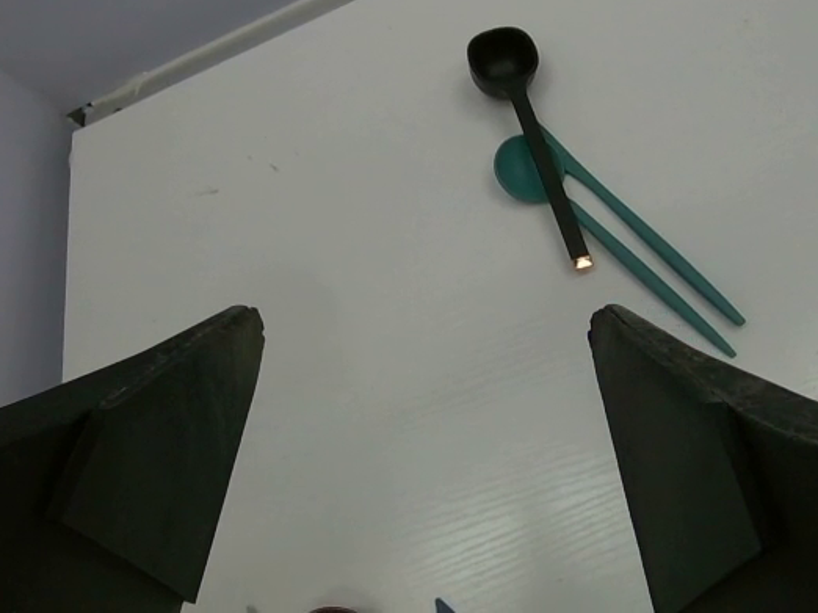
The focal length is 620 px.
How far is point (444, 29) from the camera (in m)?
0.461
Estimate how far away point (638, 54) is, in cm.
40.1
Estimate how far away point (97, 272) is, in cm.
45.2
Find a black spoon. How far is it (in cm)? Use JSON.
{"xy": [502, 55], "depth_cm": 41.0}
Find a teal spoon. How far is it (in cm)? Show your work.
Position in the image: (572, 166)
Edge pixels: (549, 144), (742, 324)
Size in the image = sqrt((742 - 549)**2 + (324 - 144)**2) = 264 px
Real size ~ 15.3 cm
Distance from the camera = focal length * real size / size in the image = 620 * 15.3 / 264 = 35.9 cm
